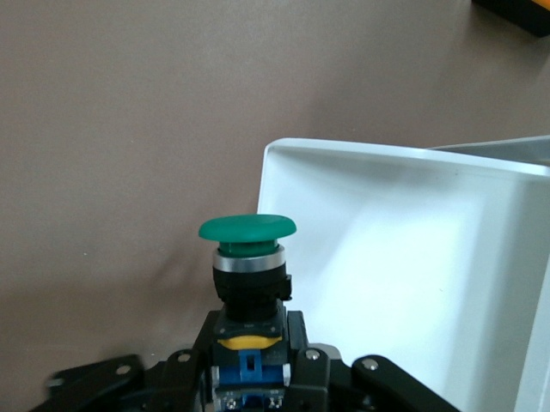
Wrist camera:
Question: What's the depth of the button seen at x=247, y=257 in this frame in centimetres? Answer in a sentence.
Answer: Measured from the camera, the button seen at x=247, y=257 is 12.6 cm away.

Question: What's the depth of point x=246, y=80 in this frame in centimetres? Answer in a sentence.
Answer: Measured from the camera, point x=246, y=80 is 27.6 cm away.

Question: What's the depth of point x=155, y=316 in this frame in centimetres? Answer in a sentence.
Answer: Measured from the camera, point x=155, y=316 is 29.8 cm away.

Question: What's the depth of point x=166, y=327 in this frame in centimetres? Answer in a sentence.
Answer: Measured from the camera, point x=166, y=327 is 30.0 cm away.

Question: What's the depth of point x=267, y=234 in this frame in centimetres? Answer in a sentence.
Answer: Measured from the camera, point x=267, y=234 is 12.5 cm away.

